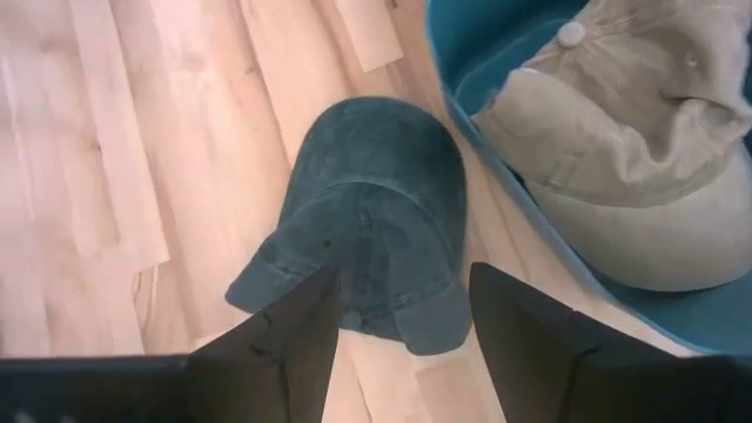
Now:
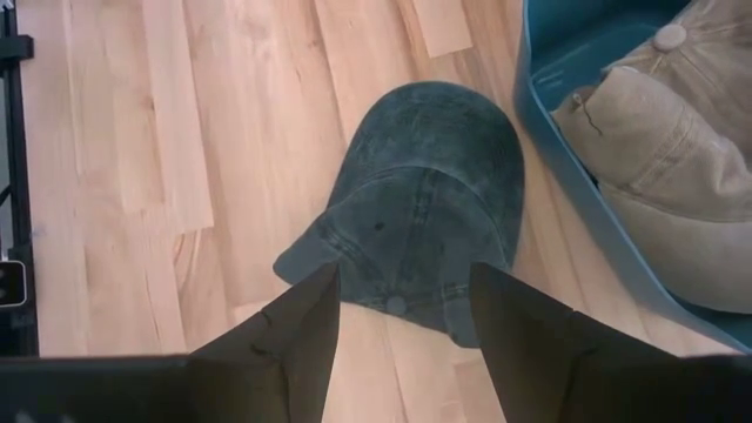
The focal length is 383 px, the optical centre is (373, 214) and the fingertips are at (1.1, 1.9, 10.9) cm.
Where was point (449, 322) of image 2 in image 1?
[402, 331]
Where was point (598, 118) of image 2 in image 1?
[507, 120]
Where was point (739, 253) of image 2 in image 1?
[664, 233]
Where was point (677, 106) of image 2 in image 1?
[576, 102]
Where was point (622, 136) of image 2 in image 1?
[531, 136]
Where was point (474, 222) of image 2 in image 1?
[414, 230]
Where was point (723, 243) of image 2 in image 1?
[647, 226]
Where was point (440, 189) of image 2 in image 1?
[377, 202]
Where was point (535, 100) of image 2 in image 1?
[455, 107]
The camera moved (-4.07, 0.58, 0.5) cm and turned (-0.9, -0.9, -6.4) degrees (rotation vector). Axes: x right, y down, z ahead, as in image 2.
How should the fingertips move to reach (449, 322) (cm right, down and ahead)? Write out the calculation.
Same point in image 1: (402, 331)
Lens distortion: small
Without the rotation = (402, 331) rotated by (0.9, 0.9, 6.4) degrees = (395, 327)
Parallax in x = 395 - 449 = -54 px
Pixels from centre = 395 - 373 = 22 px
Depth = (focal length · move right - pixels from centre · move ahead) / parallax = (383 · (-4.07) - 22 · 0.5) / (-54) = (-1558.81 - 11) / (-54) = -1569.81 / (-54) = 29.1 cm
Right of the camera = (x - centre x) · depth / focal length = (449 - 373) · 29.1 / 383 = 5.8 cm
Down from the camera = (y - centre y) · depth / focal length = (322 - 214) · 29.1 / 383 = 8.2 cm
Offset = (right, down, depth) - fingertips = (5.8, 8.2, 29.1) - (1.1, 1.9, 10.9) = (4.7, 6.3, 18.2) cm
Would the fingertips close on that exact spot? no
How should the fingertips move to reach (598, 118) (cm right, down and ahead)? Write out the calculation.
Same point in image 1: (507, 120)
Lens distortion: small
Without the rotation = (507, 120) rotated by (0.9, 0.9, 6.4) degrees = (524, 129)
Parallax in x = 524 - 598 = -74 px
Pixels from centre = 524 - 373 = 151 px
Depth = (focal length · move right - pixels from centre · move ahead) / parallax = (383 · (-4.07) - 151 · 0.5) / (-74) = (-1558.81 - 75.5) / (-74) = -1634.31 / (-74) = 22.1 cm
Right of the camera ≈ 13.1 cm
Down from the camera ≈ -5.6 cm
Offset = (right, down, depth) - fingertips = (13.1, -5.6, 22.1) - (1.1, 1.9, 10.9) = (12.0, -7.5, 11.2) cm
Would the fingertips close on that exact spot? no
